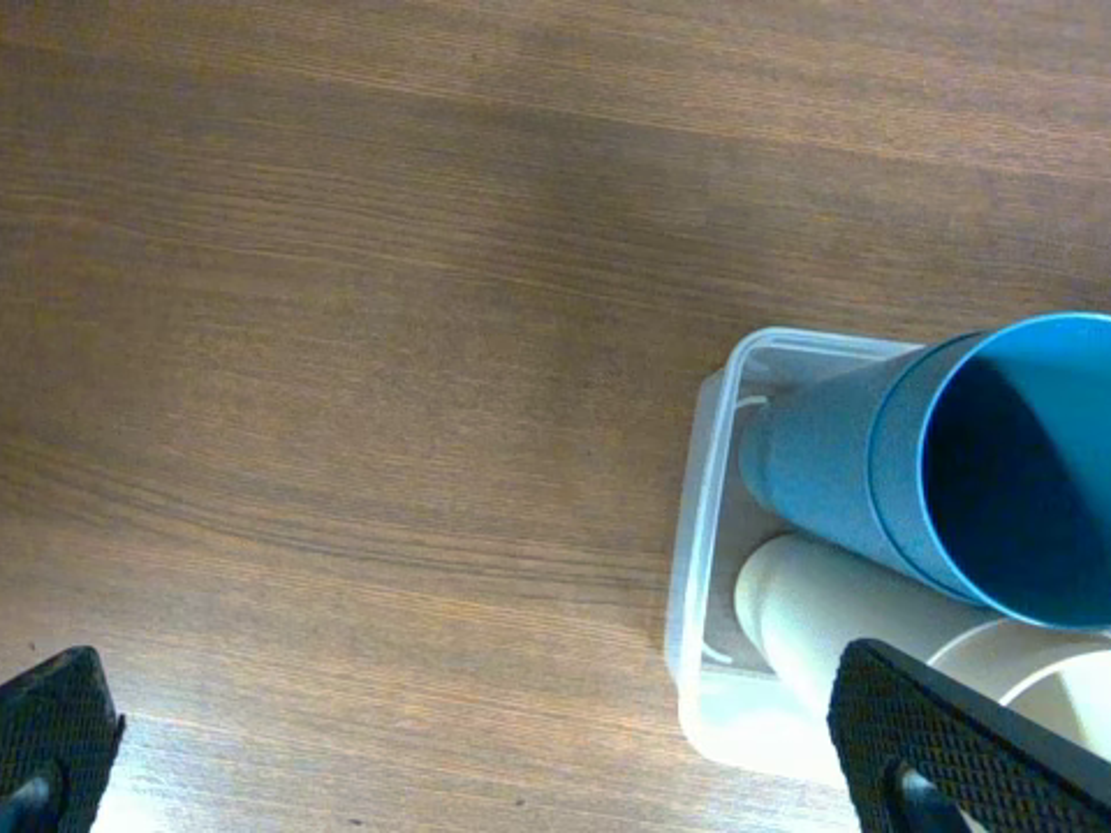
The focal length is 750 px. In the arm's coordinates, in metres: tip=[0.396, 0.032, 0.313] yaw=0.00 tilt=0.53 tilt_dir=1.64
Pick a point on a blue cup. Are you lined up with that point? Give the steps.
Blue cup: pixel (996, 461)
Where the gripper would land: (502, 523)
Offset right in the picture ≈ 0.196 m
Offset up in the picture ≈ 0.033 m
Picture right, in the arm's axes = (cos(yaw), sin(yaw)) = (cos(0.00), sin(0.00)) = (1.000, 0.000)
Picture up, in the arm's axes = (-sin(yaw), cos(yaw)) = (0.000, 1.000)
Move = offset right × picture right + offset up × picture up = 0.196 × (1.000, 0.000) + 0.033 × (0.000, 1.000) = (0.196, 0.033) m
Goal = tip + move = (0.396, 0.032) + (0.196, 0.033) = (0.592, 0.065) m
Distance to move = √(0.196² + 0.033²) = 0.199 m
Lined up (within 0.02 m)? 0.199 ≥ 0.02, so no
